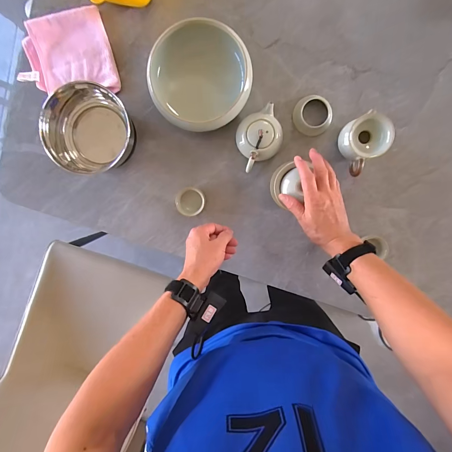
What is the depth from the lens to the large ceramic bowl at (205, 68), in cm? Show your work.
Edge pixels: (199, 17), (199, 132)
Real size across the line of sight ≈ 21.9 cm
Size in pixels = 132 − 17 = 115 px
Focal length ≈ 280 px
Depth = focal length × real size / size in pixels = 280 × 21.9 / 115 = 53.3 cm
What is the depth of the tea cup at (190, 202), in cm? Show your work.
Edge pixels: (175, 202), (205, 202)
Real size across the line of sight ≈ 6.3 cm
Size in pixels = 205 − 175 = 30 px
Depth = focal length × real size / size in pixels = 280 × 6.3 / 30 = 58.8 cm
